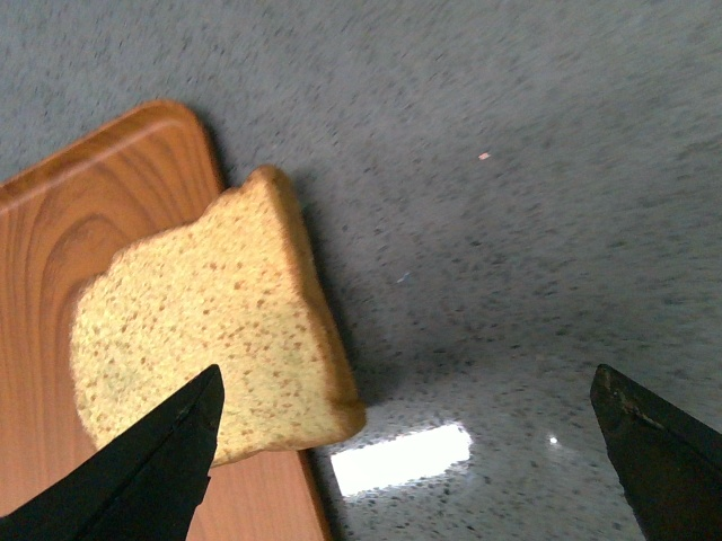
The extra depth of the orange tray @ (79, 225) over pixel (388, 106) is 3.9 cm.
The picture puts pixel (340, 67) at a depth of 21.8 cm.
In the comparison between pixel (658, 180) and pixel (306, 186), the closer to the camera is pixel (658, 180).
